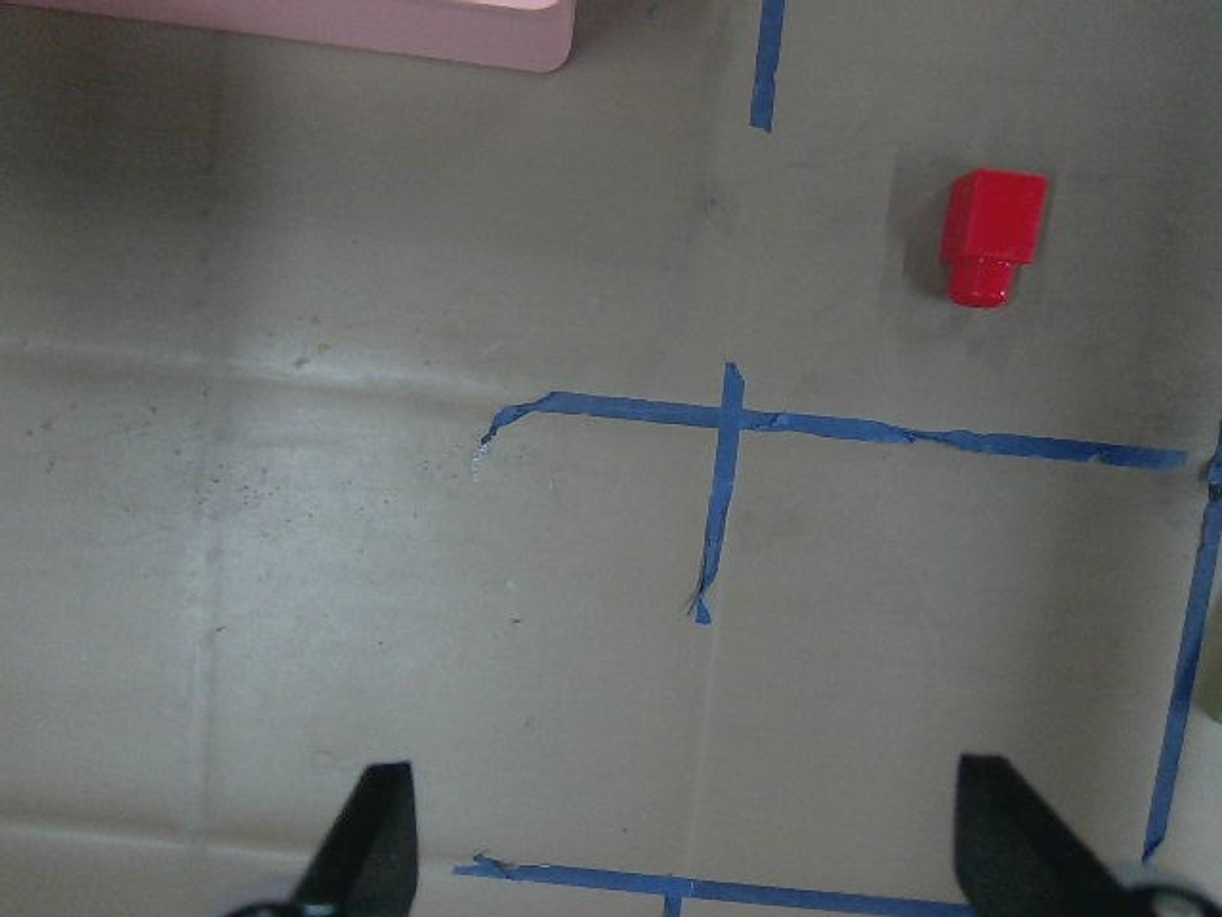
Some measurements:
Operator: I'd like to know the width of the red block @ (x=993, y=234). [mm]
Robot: Around 42 millimetres
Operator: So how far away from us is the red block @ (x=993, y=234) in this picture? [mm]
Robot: Around 384 millimetres
